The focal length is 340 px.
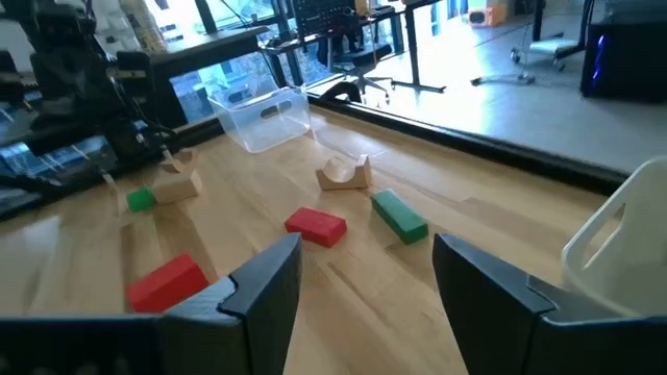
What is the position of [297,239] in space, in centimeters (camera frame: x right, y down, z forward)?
(-1.2, 1.5, 10.1)

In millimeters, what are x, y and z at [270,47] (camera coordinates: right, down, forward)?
(-510, -1044, 2488)

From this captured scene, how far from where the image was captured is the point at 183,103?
100.5 centimetres

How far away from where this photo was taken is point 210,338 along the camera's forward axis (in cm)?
4.7

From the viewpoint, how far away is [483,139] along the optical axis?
423mm

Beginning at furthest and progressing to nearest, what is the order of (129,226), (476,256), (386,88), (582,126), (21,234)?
(386,88), (582,126), (21,234), (129,226), (476,256)

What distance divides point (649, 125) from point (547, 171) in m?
2.37

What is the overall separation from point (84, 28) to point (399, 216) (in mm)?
481

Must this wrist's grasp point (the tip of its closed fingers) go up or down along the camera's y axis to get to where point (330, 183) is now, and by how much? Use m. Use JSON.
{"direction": "up", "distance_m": 0.025}

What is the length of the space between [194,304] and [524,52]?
4.11 meters

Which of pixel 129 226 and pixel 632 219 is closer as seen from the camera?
pixel 632 219

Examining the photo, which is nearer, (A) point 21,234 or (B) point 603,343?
(B) point 603,343

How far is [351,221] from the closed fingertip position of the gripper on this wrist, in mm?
256

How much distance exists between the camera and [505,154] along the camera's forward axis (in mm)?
388

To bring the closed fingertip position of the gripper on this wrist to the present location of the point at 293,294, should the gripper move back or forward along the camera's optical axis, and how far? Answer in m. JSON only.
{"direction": "back", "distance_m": 0.018}

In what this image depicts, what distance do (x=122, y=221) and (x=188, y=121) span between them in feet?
1.98

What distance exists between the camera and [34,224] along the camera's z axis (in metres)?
0.53

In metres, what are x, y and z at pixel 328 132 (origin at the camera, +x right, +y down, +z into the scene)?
(-0.019, -0.097, 0.589)

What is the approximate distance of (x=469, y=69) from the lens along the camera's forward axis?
3.54m

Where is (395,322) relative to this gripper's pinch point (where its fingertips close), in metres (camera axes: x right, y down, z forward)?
(0.031, 0.080, 0.140)

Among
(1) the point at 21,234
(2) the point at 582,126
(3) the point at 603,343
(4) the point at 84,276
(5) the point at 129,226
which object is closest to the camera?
(3) the point at 603,343

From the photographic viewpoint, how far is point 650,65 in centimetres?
212.3

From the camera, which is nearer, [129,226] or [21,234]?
[129,226]

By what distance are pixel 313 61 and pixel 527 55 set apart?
7.342 feet

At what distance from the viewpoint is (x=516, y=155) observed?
378mm

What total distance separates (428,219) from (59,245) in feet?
1.59

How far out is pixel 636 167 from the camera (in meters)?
1.73
